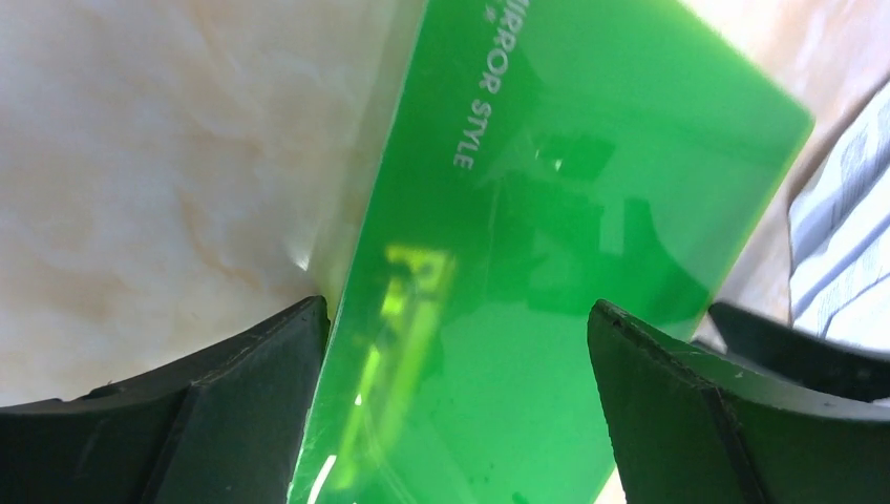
The lateral offset of the paler green rectangle at (x=594, y=144) from the gripper fingertips is 5.6 cm right.
